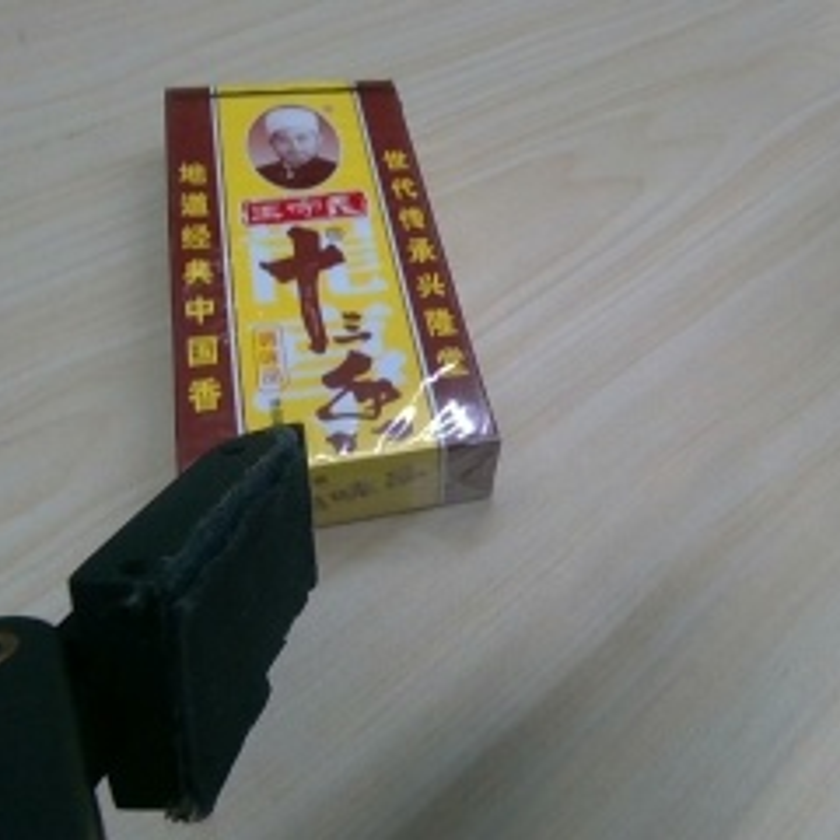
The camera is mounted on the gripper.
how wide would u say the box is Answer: about 5.8 cm
